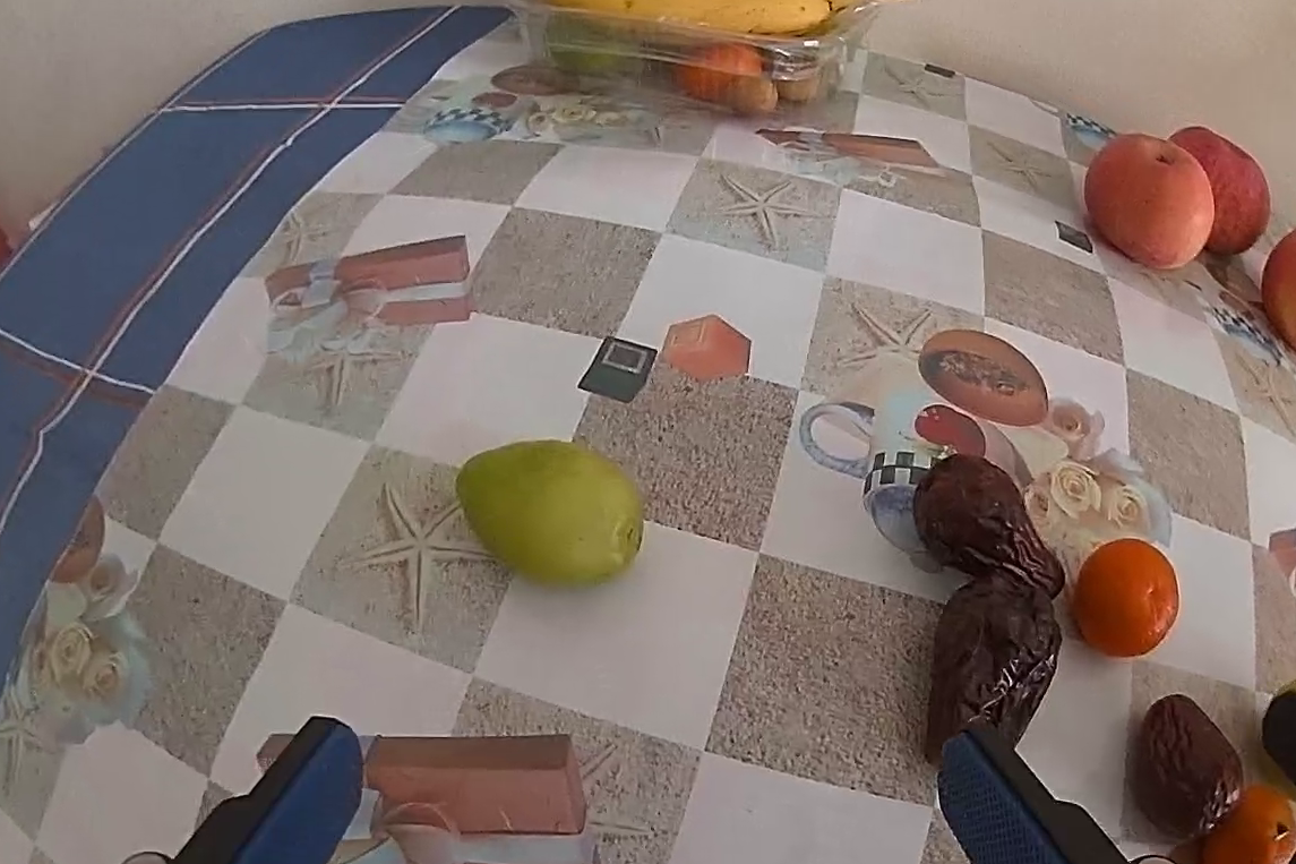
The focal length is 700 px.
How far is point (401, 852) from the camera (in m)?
0.16
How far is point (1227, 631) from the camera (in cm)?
17.8
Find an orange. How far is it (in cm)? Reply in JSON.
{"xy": [1126, 592], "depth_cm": 16.0}
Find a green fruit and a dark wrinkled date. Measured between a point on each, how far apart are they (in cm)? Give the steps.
Green fruit: at (554, 511), depth ~ 16.7 cm
Dark wrinkled date: at (975, 525), depth ~ 16.9 cm
Offset across the image ~ 10.9 cm
Depth offset = 16.9 - 16.7 = 0.2 cm
Straight-line distance = sqrt(offset across the image**2 + depth offset**2) = sqrt(10.9**2 + 0.2**2) = 10.9 cm
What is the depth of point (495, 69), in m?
0.34
